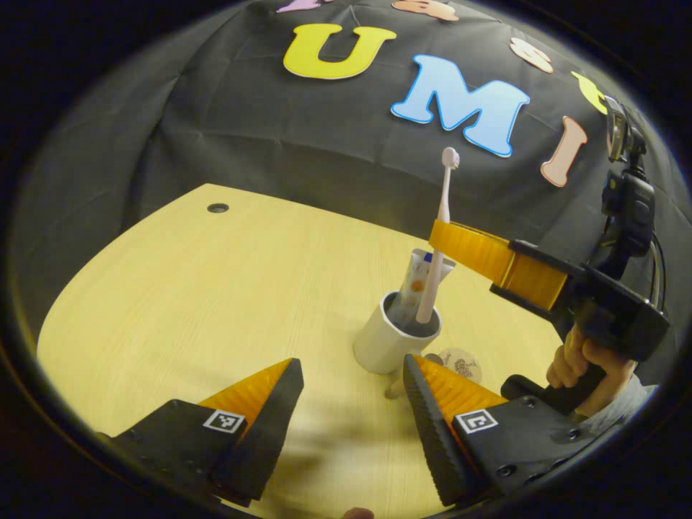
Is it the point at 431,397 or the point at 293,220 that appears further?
the point at 293,220

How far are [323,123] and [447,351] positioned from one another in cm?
75.0

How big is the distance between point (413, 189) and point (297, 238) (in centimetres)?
40.2

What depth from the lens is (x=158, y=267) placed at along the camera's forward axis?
0.321m

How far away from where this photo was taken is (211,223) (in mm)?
476

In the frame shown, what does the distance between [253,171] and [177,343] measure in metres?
0.670

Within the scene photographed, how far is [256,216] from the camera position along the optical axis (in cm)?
55.3

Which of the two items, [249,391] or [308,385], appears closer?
[249,391]

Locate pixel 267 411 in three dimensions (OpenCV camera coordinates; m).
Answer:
(-0.035, 0.075, 0.076)

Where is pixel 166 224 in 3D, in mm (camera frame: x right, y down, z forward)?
(-427, -97, 422)

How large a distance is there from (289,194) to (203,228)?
359 mm

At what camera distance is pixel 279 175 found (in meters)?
0.704

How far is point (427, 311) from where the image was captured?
0.203m

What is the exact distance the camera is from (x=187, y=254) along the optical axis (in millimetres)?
373

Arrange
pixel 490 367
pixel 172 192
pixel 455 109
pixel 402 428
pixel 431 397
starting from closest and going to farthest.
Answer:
pixel 431 397 → pixel 402 428 → pixel 490 367 → pixel 455 109 → pixel 172 192

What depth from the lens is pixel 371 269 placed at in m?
0.496

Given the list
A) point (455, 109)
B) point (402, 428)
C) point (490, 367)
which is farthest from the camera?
point (455, 109)

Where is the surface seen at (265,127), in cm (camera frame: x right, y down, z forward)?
(-26.5, -48.4, 60.3)

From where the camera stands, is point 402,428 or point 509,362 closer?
point 402,428

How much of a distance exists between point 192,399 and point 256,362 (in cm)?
10.7

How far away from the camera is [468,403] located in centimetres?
7.4

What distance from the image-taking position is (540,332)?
51.4 cm

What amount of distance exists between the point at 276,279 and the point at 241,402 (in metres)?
0.319
